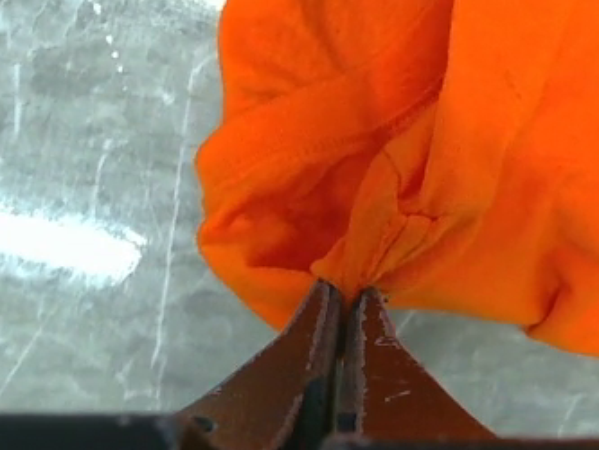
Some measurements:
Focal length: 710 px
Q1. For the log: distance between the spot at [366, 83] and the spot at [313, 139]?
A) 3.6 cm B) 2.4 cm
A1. B) 2.4 cm

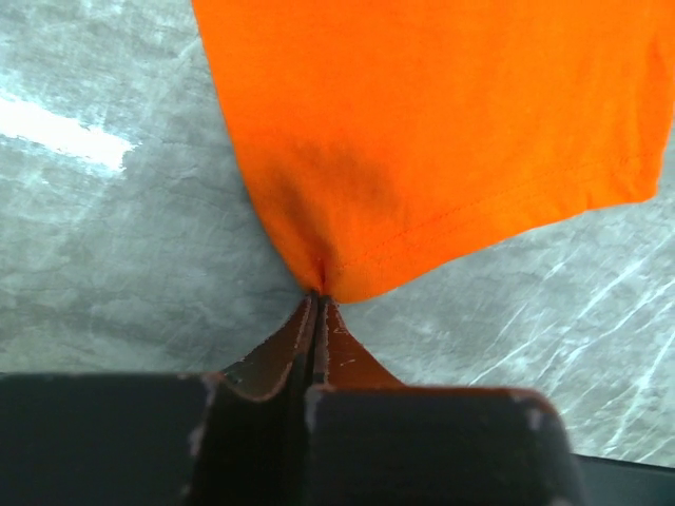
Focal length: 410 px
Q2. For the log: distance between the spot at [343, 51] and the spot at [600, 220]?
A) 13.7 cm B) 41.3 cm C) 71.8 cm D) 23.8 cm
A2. A) 13.7 cm

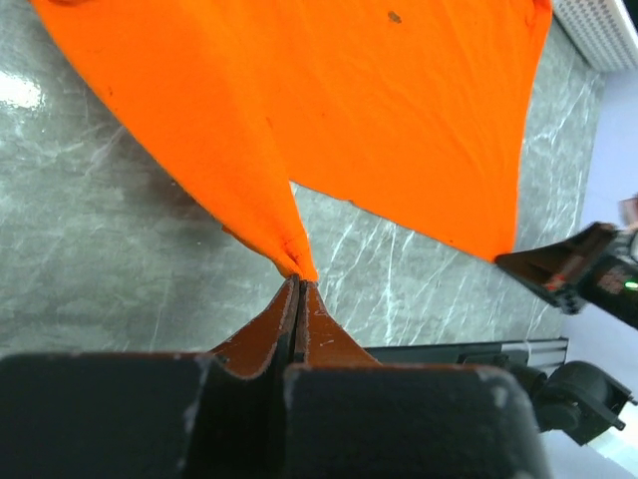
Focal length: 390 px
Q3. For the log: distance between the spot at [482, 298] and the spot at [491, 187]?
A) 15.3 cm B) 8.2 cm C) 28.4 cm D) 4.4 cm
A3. A) 15.3 cm

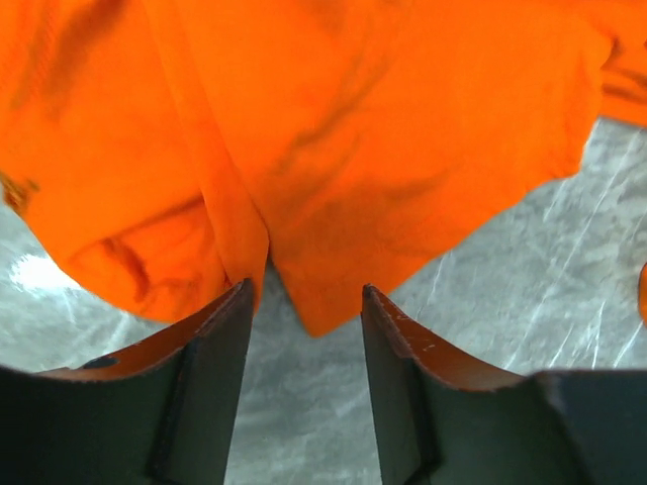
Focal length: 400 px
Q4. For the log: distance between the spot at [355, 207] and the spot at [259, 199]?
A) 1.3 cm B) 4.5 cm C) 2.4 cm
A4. B) 4.5 cm

